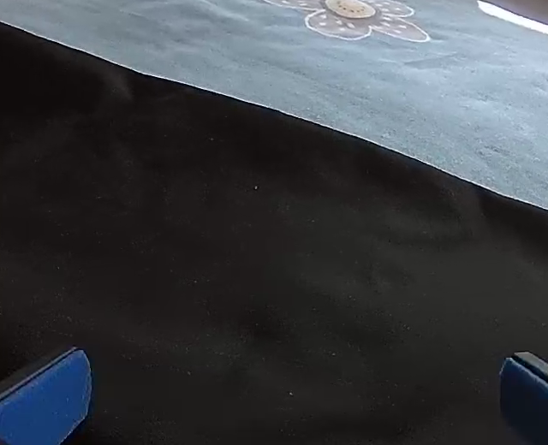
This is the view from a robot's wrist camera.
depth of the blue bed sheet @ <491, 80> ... 50.8 cm
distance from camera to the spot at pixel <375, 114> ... 41.8 cm
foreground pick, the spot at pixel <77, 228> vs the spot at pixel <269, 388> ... the spot at pixel <269, 388>
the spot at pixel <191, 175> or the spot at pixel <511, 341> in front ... the spot at pixel <511, 341>
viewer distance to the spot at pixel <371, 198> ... 32.1 cm
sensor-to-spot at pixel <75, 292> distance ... 25.0 cm
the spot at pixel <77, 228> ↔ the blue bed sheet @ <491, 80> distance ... 37.4 cm
